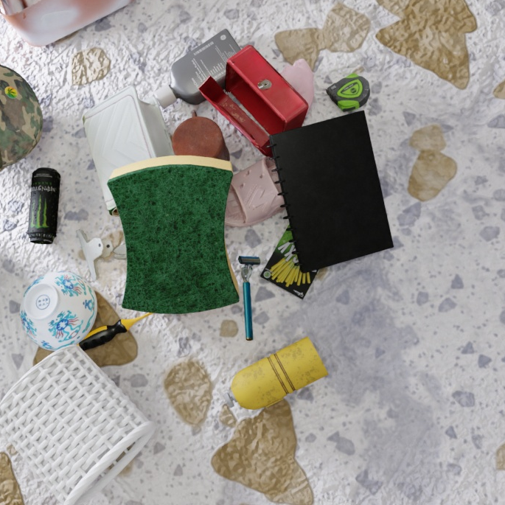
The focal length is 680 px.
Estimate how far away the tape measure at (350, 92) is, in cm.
117.7
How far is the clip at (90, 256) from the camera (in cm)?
122.0
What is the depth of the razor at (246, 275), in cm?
115.4
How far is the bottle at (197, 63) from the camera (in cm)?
123.4
